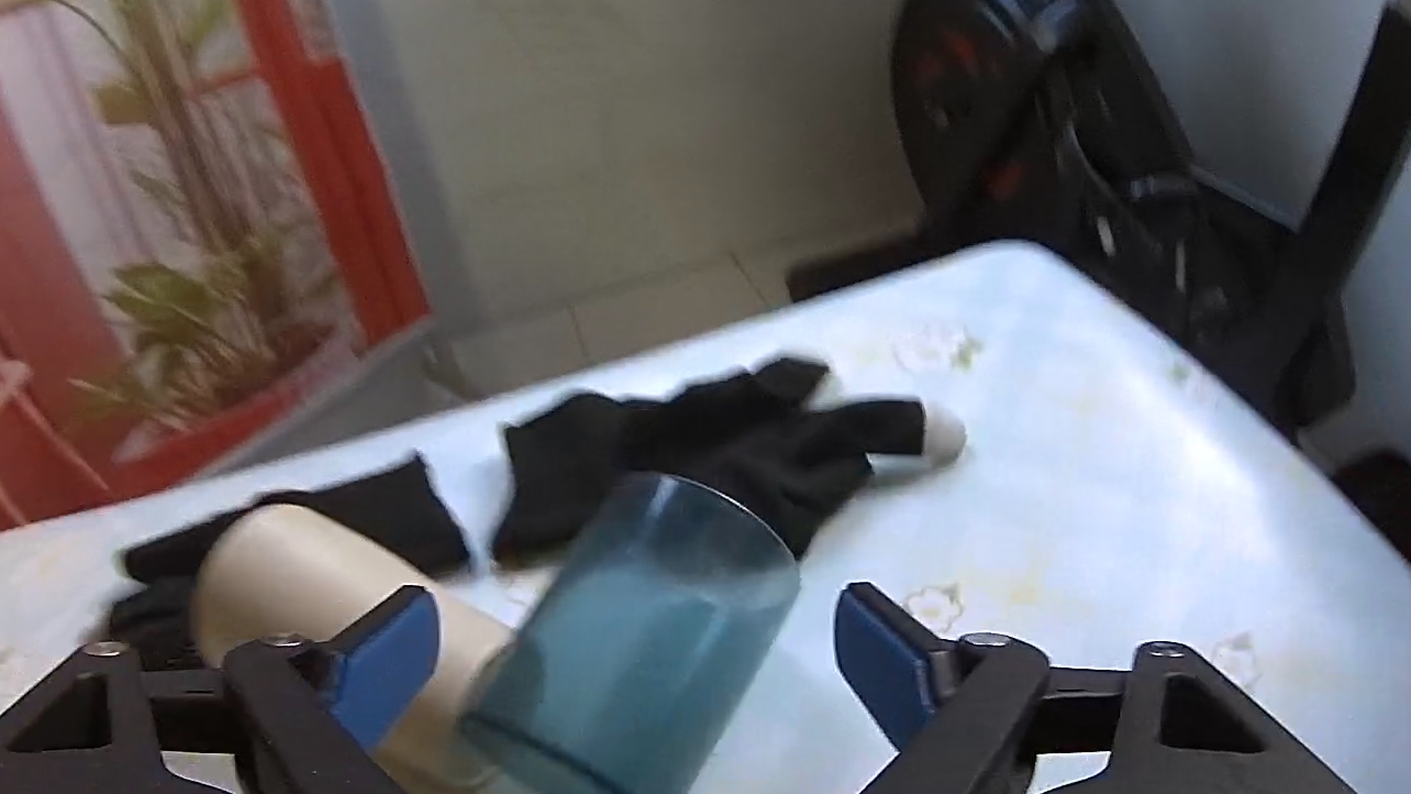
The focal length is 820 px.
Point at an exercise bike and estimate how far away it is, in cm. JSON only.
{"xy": [1037, 124], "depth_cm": 87.1}
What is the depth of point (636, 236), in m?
1.378
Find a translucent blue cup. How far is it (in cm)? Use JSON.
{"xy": [622, 681], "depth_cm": 20.1}
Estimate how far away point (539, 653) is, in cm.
21.0
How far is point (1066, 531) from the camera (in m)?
0.275
